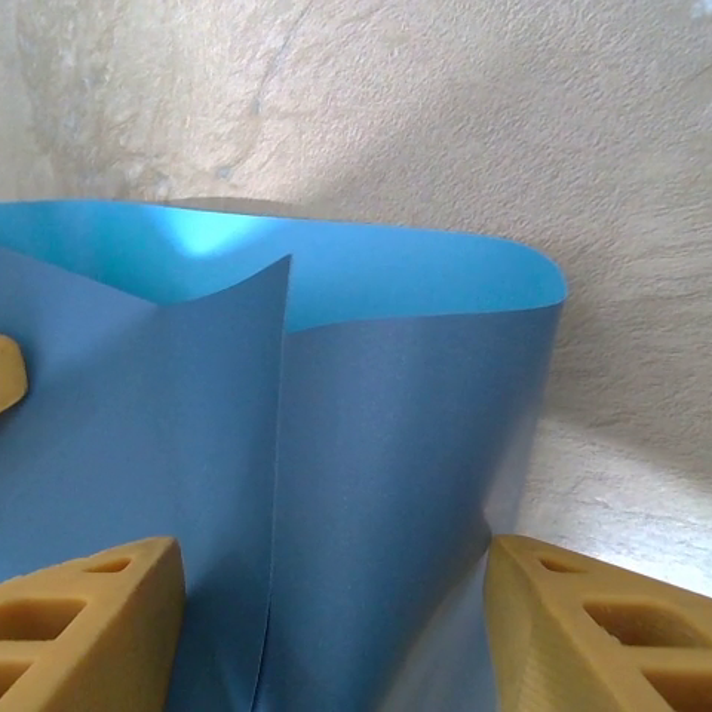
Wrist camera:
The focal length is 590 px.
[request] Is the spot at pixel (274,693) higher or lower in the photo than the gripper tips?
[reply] Lower
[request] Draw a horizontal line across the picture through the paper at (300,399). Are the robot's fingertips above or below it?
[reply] Below
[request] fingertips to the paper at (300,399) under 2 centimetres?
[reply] No
